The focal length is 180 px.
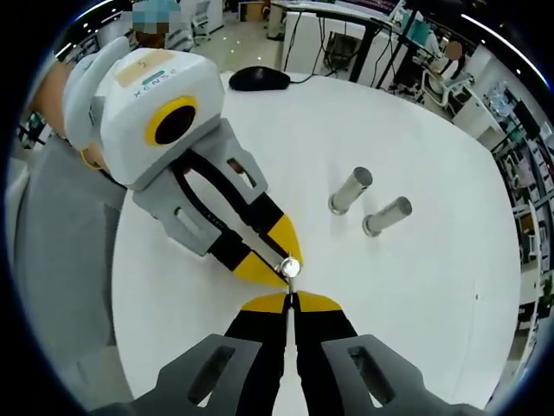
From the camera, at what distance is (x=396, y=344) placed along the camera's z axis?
0.149 m

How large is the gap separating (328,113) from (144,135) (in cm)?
28.3

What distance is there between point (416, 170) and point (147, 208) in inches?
13.88

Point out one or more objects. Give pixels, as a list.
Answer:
- cotter pin (292, 284)

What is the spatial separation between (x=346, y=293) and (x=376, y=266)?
0.158 feet

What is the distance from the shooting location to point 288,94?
279mm

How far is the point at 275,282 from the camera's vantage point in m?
0.130

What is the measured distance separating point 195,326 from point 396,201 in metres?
0.232

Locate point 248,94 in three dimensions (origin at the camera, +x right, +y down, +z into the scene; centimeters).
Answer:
(-6.5, -20.7, 27.2)

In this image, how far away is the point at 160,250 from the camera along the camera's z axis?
0.548 ft

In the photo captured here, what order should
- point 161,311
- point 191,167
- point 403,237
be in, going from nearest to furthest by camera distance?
1. point 191,167
2. point 161,311
3. point 403,237

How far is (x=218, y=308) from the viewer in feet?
0.507

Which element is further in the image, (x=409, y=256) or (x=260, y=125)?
(x=260, y=125)

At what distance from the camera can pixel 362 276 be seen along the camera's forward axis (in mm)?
179

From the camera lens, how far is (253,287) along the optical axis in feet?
0.546

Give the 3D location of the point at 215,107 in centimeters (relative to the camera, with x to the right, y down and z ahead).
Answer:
(-3.8, -5.6, 8.2)

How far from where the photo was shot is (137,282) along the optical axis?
0.487ft

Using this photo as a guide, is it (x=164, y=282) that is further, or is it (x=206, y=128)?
(x=164, y=282)
